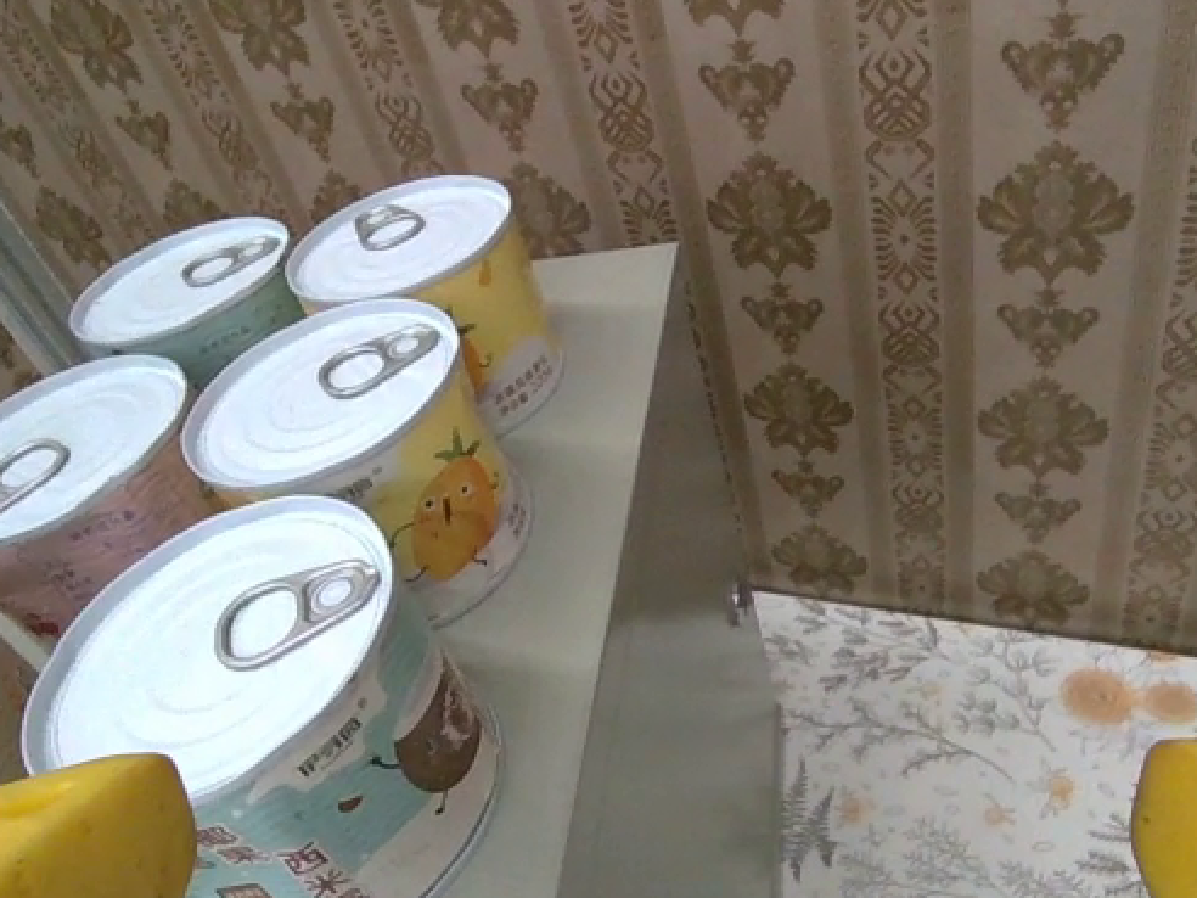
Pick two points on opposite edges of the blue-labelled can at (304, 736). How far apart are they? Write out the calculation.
Actual size ≈ 9.6 cm
Opposite edges: (125, 575), (456, 873)
Apparent size = √((456 - 125)² + (873 - 575)²) = 445 px
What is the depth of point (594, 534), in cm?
27.1
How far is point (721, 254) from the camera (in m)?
0.534
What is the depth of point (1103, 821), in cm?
51.8
